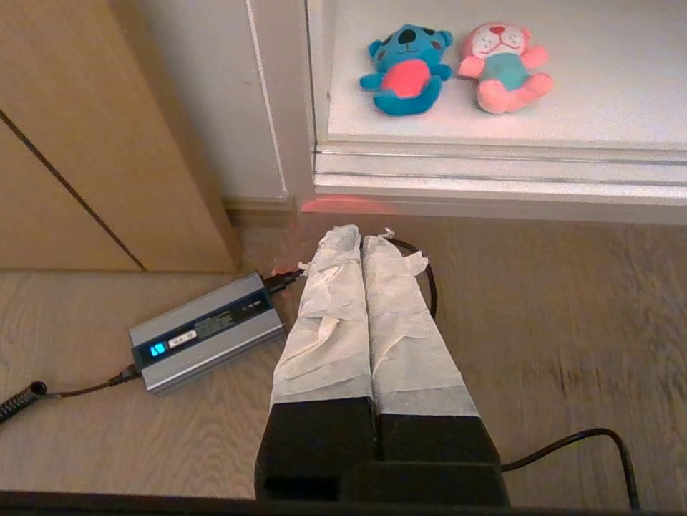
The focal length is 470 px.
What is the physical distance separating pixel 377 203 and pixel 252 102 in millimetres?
315

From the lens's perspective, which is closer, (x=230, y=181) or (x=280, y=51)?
(x=280, y=51)

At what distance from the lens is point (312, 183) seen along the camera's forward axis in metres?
0.782

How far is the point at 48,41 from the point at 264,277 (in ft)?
1.637

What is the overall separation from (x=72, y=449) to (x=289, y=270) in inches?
17.17

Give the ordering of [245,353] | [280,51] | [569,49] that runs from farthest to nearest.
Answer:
1. [569,49]
2. [245,353]
3. [280,51]

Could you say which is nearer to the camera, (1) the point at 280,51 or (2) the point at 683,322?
(1) the point at 280,51

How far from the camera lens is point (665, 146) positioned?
2.718 ft

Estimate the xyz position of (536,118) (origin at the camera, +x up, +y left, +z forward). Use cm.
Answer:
(24.5, -33.6, 84.7)

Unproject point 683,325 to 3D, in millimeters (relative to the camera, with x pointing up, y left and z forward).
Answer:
(-107, -540, 779)

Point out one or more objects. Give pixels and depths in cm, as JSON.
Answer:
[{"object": "toys", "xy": [406, 69], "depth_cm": 78.9}]

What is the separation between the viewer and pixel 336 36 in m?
0.920

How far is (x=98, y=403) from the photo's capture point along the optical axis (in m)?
0.704

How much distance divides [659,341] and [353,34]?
764 mm

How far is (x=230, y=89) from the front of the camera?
1.885ft

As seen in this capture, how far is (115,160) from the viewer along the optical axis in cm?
50.2

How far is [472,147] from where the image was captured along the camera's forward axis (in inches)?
32.67

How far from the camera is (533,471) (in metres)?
0.678
